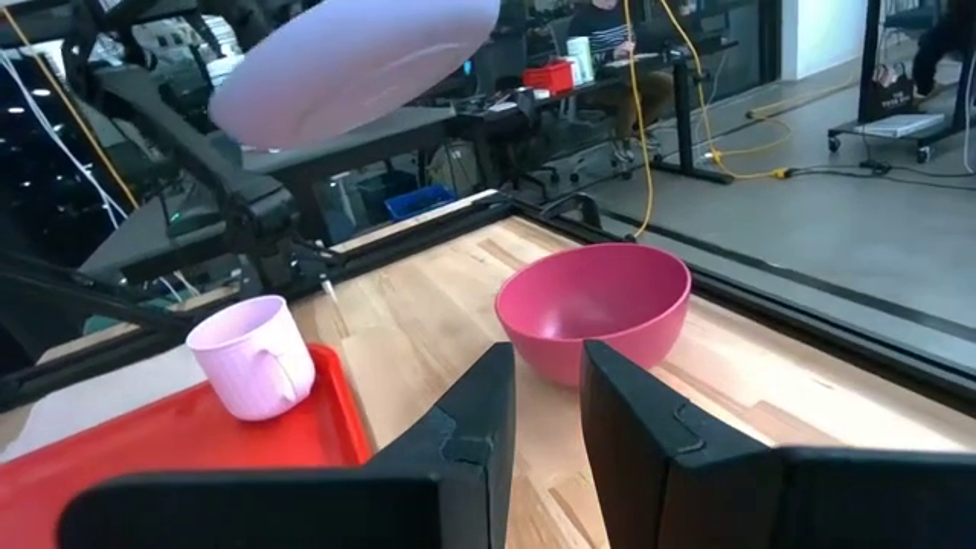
1. where's the pink cup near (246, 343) relative to the fingertips? xyz in meters, axes x right, y down, z forward
(-0.217, 0.037, 0.295)
